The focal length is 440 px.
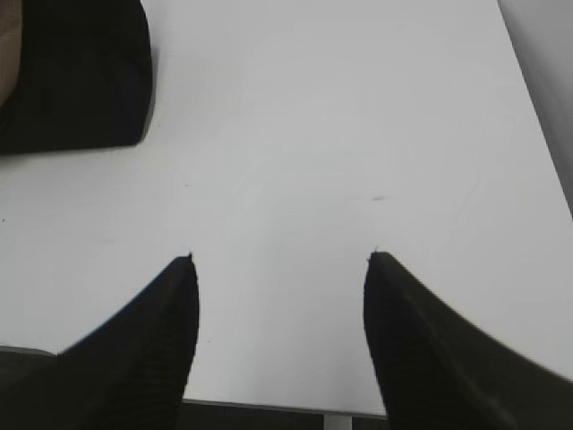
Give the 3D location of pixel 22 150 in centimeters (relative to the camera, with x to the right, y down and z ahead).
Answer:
(-23.0, -4.2, 38.3)

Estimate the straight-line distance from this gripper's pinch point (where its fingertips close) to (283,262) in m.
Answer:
0.202

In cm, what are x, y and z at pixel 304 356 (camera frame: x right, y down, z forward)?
(1.1, 10.3, 28.8)

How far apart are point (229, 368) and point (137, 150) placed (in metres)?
0.197

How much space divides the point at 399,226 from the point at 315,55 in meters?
0.203

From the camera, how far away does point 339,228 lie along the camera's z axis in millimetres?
338

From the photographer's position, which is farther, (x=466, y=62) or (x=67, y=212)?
(x=466, y=62)

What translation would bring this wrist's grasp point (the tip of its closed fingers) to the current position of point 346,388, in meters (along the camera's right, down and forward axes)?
(0.037, 0.094, 0.157)

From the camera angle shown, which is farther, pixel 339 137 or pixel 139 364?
pixel 339 137

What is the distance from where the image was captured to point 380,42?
455mm

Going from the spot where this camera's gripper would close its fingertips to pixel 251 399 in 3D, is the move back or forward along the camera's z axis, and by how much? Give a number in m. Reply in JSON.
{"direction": "forward", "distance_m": 0.153}

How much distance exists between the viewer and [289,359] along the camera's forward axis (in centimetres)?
28.6

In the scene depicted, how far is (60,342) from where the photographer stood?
0.293m

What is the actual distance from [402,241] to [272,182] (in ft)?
0.369

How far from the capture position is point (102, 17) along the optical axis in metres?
0.337

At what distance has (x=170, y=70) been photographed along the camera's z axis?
16.79 inches

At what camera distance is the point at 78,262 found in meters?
0.321

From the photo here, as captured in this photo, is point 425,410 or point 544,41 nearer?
point 425,410

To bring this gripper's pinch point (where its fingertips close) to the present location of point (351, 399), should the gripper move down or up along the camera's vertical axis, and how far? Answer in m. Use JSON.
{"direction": "down", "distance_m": 0.100}

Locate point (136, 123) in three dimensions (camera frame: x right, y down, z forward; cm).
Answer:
(-12.8, -6.4, 37.2)

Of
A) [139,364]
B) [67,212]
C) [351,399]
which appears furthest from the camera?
[67,212]

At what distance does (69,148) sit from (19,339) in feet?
0.525

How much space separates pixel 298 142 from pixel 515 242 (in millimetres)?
188

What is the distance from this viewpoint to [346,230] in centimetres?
33.7

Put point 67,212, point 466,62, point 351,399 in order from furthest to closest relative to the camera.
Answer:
point 466,62 → point 67,212 → point 351,399

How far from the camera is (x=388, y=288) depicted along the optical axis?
0.327 feet

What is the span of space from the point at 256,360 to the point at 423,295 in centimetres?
21.4
